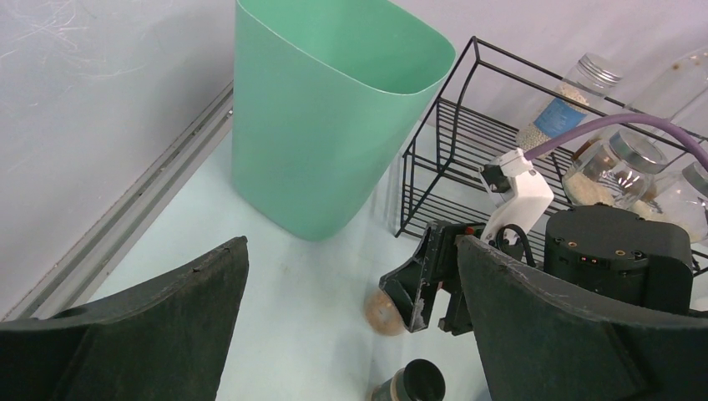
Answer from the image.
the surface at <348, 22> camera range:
47.9 centimetres
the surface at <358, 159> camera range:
36.9 centimetres
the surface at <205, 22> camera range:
53.2 centimetres
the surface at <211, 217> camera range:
46.9 centimetres
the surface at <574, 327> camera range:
7.1 centimetres
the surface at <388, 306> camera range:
41.9 centimetres
